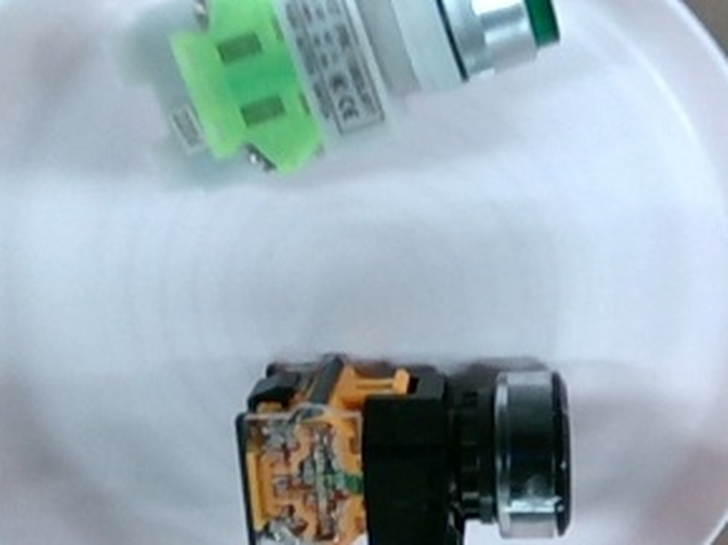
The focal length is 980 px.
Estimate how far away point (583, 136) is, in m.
0.21
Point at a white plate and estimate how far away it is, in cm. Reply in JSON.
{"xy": [576, 212], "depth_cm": 21.4}
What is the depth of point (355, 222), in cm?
21.3
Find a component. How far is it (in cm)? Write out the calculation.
Position in the image: (370, 460)
Opposite edges: (243, 466), (569, 454)
Size in the image = √((569 − 243)² + (466 − 454)²) = 326 px
True size ≈ 6.6 cm
Depth = focal length × true size ÷ size in the image = 980 × 6.6 ÷ 326 = 19.8 cm
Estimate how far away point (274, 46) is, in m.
0.17
